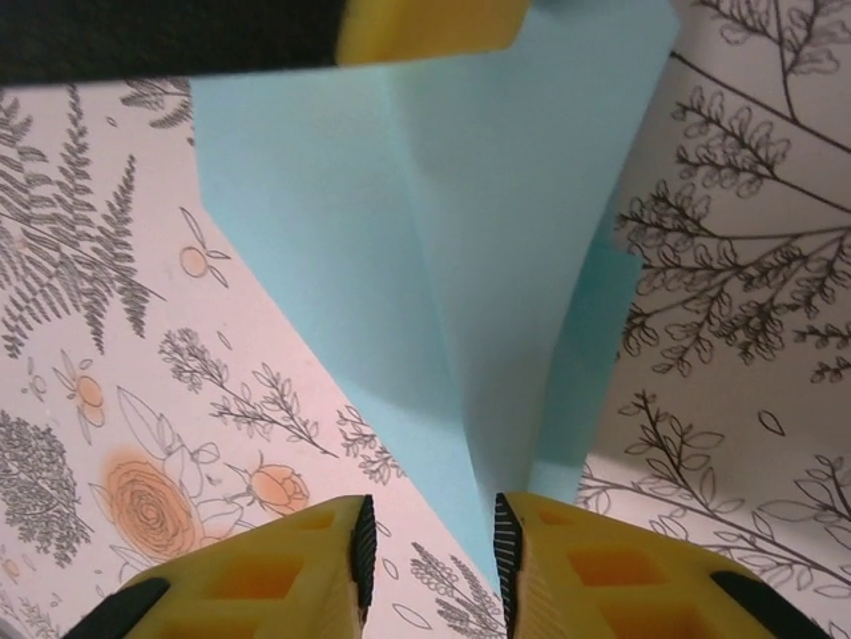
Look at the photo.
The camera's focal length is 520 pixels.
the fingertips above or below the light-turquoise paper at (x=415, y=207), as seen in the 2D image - below
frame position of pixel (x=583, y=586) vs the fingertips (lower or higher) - lower
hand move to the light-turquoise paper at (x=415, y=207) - left by 0.4 centimetres, then up by 4.8 centimetres, then forward by 3.6 centimetres
